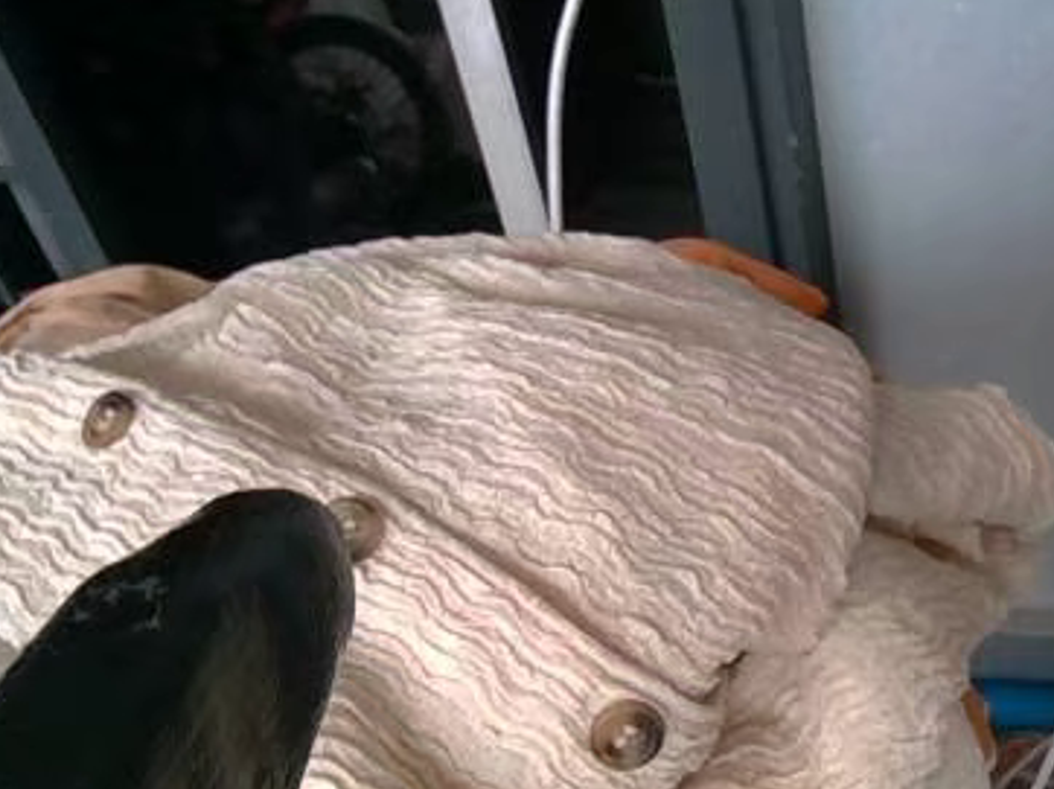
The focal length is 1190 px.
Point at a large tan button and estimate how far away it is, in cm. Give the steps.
Location: (630, 732)
Edge pixels: (592, 735), (665, 735)
Apparent size = 665 - 592 = 73 px
True size: about 1.2 cm
Depth = focal length * true size / apparent size = 1190 * 1.2 / 73 = 19.6 cm
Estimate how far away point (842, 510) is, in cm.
22.2
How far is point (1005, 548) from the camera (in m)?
0.29
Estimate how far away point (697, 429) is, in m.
0.22
